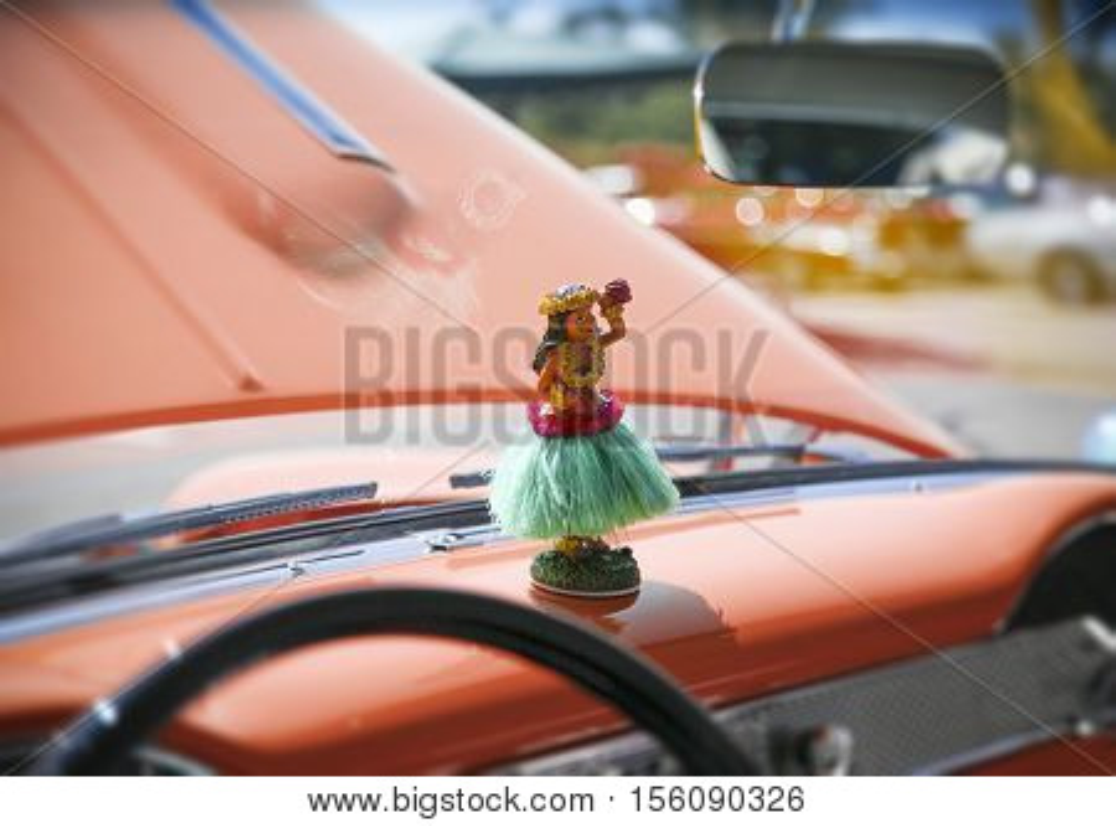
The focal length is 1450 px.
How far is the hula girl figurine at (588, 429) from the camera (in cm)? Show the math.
Endpoints: (546, 293), (616, 597)
Actual size ≈ 24.6 cm
Size in the image = √((616 - 546)² + (597 - 293)²) = 312 px
Distance from the camera = focal length · actual size / size in the image = 1450 · 24.6 / 312 = 114.3 cm
